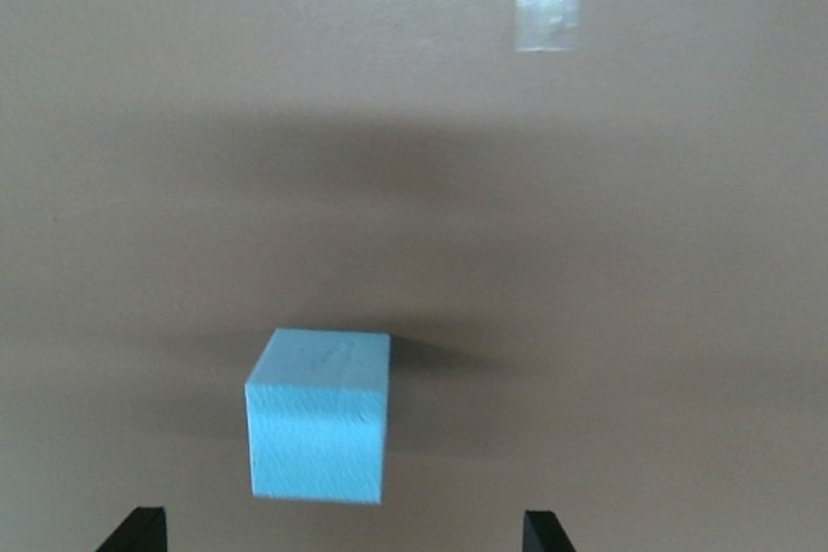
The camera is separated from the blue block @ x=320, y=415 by 24.6 cm.
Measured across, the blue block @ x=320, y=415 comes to 5.8 cm.
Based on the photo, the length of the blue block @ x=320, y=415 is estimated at 8.3 cm.
